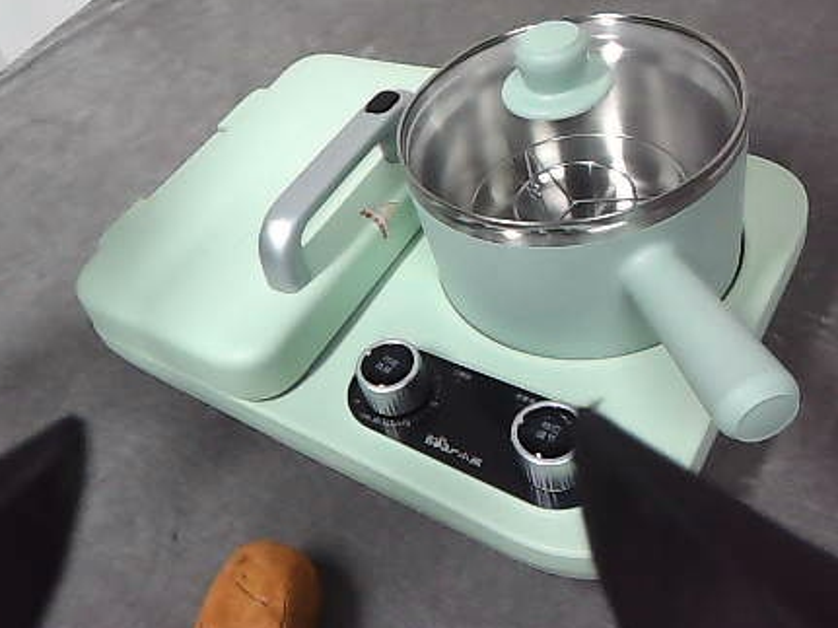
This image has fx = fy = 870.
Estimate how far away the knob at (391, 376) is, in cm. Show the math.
Actual span ≈ 3.7 cm
Opposite edges: (380, 342), (404, 414)
Span in pixels = √((404 - 380)² + (414 - 342)²) = 76 px
Distance = focal length · actual span / span in pixels = 870 · 3.7 / 76 = 42.4 cm
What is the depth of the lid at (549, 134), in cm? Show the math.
Actual span ≈ 14.9 cm
Opposite edges: (406, 167), (743, 90)
Span in pixels = √((743 - 406)² + (167 - 90)²) = 346 px
Distance = focal length · actual span / span in pixels = 870 · 14.9 / 346 = 37.5 cm
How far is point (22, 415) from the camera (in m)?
0.576
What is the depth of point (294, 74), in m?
0.610
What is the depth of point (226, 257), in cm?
49.4
